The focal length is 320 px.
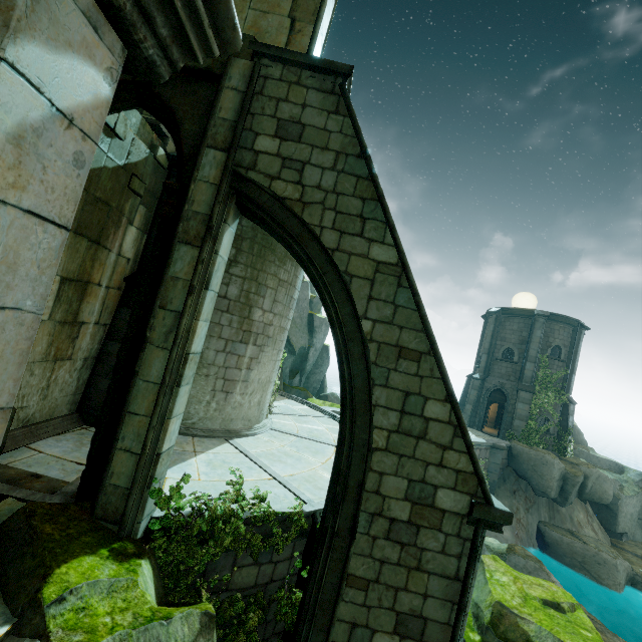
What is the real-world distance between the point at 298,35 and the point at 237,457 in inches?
351

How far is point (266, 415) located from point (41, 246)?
1161 centimetres

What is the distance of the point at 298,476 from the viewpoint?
8.17 meters

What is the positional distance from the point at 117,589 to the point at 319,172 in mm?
6018

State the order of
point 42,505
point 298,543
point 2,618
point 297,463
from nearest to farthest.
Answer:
point 2,618, point 42,505, point 298,543, point 297,463

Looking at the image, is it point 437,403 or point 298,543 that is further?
point 298,543

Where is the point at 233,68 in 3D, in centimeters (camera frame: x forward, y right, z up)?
(497, -136, 391)

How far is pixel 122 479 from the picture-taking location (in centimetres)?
454

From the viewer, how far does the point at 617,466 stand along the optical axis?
2438cm

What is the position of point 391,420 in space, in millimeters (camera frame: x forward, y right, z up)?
(4672, 1029, -1453)

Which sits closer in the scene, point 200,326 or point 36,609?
point 36,609

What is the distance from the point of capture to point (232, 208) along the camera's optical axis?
5.01 metres

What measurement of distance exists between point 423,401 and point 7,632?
201 inches

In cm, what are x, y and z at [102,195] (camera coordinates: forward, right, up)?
(710, -482, 278)

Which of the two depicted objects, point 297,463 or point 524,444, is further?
point 524,444

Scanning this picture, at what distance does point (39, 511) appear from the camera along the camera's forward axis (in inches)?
160

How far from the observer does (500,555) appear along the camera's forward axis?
13195 millimetres

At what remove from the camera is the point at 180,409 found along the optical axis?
502cm

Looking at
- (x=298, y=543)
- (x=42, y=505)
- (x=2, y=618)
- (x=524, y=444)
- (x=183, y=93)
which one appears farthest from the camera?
(x=524, y=444)

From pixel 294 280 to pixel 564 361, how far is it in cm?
2258

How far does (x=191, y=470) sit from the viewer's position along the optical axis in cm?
706

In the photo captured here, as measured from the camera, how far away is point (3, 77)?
107cm

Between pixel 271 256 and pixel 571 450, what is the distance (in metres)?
25.3
